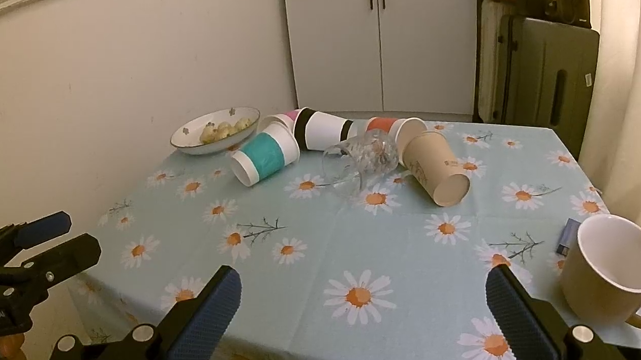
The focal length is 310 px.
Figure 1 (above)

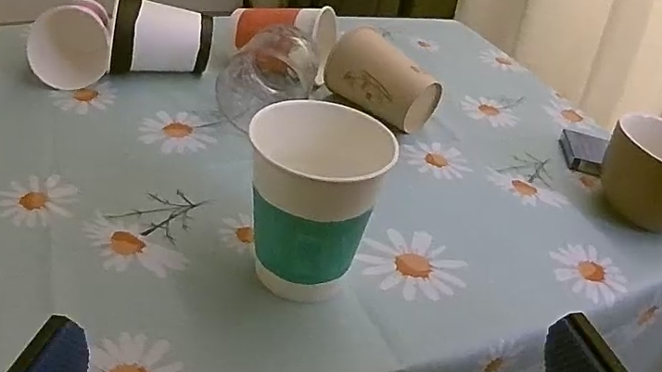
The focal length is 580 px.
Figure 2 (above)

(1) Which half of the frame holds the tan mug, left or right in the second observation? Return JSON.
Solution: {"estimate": "right"}
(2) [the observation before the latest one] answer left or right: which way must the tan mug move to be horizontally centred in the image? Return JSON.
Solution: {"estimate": "left"}
